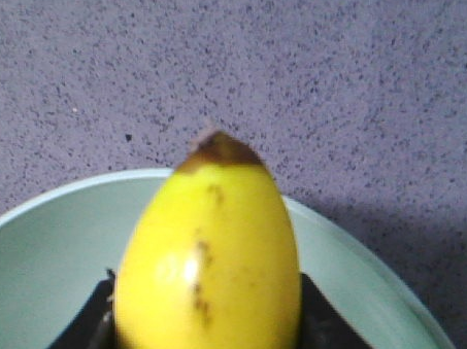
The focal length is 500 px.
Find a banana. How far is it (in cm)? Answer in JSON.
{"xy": [208, 289], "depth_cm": 8.5}
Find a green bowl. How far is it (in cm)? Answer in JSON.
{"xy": [13, 284], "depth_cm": 20.4}
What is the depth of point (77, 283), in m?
0.216
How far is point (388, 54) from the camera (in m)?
0.286
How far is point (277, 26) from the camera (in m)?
0.318
